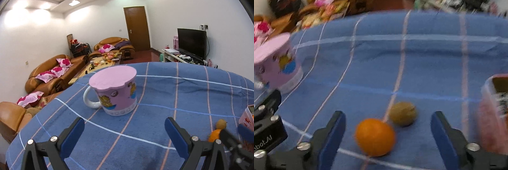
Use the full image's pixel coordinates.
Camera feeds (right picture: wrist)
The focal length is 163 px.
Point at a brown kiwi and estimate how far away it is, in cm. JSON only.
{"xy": [402, 113], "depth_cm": 15.8}
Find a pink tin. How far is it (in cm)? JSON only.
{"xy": [490, 117], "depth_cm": 11.9}
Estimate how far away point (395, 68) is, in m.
0.23
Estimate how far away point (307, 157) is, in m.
0.07
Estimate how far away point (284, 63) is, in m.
0.23
